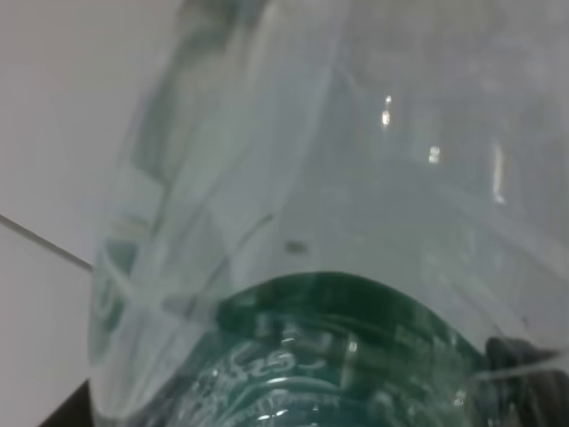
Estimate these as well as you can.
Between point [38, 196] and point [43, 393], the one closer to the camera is point [38, 196].
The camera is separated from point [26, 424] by 0.367m.
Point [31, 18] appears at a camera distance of 0.270m.
